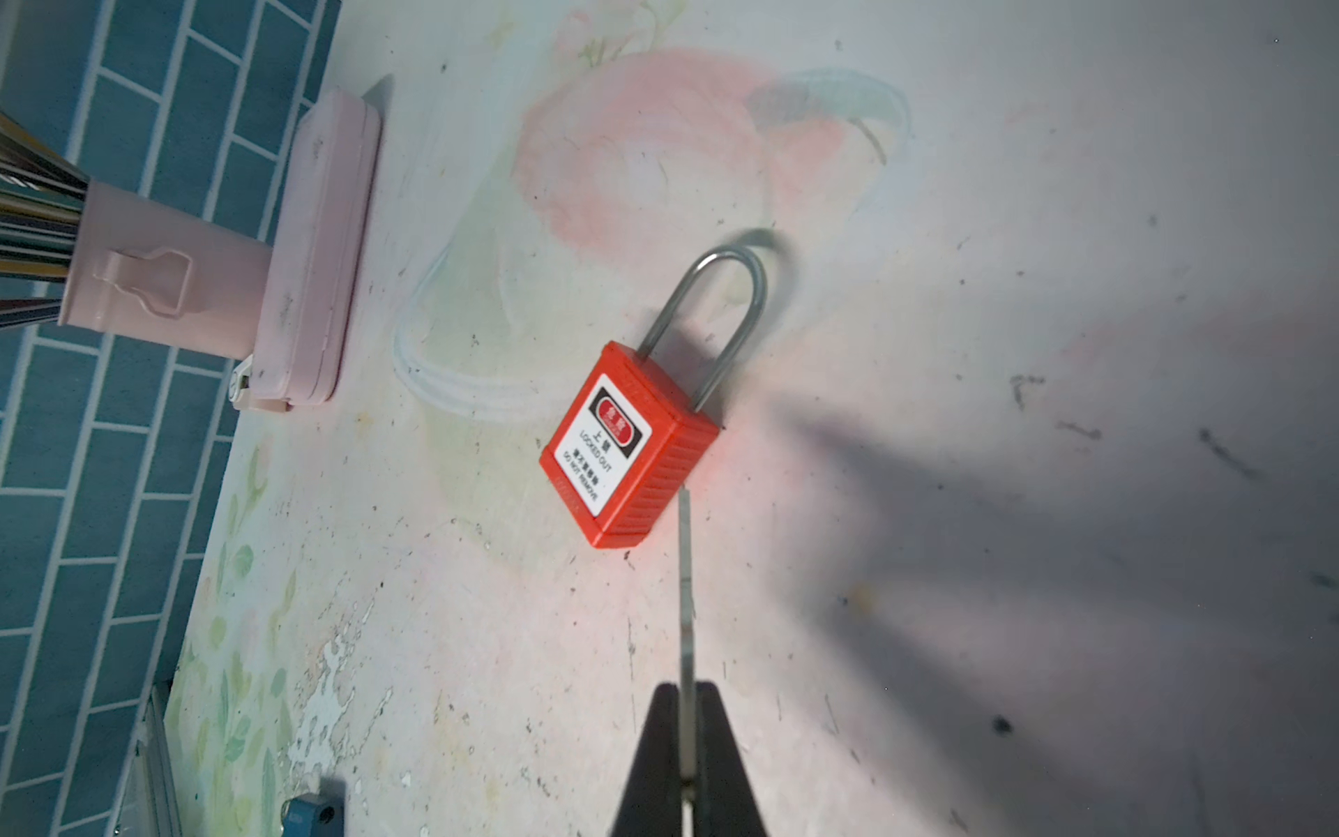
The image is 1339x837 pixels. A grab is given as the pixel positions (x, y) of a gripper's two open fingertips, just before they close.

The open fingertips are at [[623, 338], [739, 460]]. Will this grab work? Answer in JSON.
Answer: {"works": true}

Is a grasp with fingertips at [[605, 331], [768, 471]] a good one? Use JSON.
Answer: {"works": true}

